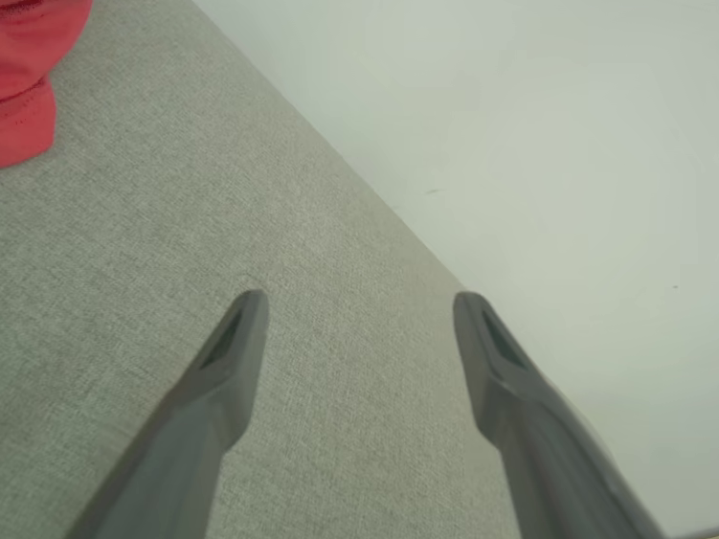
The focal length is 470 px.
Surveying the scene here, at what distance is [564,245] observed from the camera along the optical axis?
72.3 cm

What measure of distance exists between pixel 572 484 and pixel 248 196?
0.242m

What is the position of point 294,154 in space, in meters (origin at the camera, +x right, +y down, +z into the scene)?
(-0.049, -0.087, 0.357)

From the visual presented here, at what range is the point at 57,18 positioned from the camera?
0.194m

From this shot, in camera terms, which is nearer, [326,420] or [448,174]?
[326,420]

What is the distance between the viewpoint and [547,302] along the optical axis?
787mm

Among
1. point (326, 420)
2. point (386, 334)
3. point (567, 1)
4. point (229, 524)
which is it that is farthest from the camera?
point (567, 1)

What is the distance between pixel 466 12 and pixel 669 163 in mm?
348

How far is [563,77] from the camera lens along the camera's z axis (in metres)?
0.584

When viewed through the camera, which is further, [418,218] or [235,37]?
[418,218]

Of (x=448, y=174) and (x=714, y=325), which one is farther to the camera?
(x=714, y=325)

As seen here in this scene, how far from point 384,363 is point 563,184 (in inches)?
19.48

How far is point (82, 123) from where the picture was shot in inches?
8.22

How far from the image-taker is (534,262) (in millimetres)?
743

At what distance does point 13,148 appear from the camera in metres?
0.172

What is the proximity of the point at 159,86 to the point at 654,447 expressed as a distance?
46.24 inches

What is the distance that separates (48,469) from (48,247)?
3.15 inches

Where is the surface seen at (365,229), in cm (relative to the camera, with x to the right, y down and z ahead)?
(0.5, -3.3, 38.1)

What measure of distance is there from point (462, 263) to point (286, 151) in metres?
0.463

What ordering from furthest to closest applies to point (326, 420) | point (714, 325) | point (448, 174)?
point (714, 325), point (448, 174), point (326, 420)

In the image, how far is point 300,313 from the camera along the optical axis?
0.834 feet

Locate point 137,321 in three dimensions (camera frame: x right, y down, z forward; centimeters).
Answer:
(-8.8, 2.1, 18.1)

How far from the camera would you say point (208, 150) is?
0.269 meters
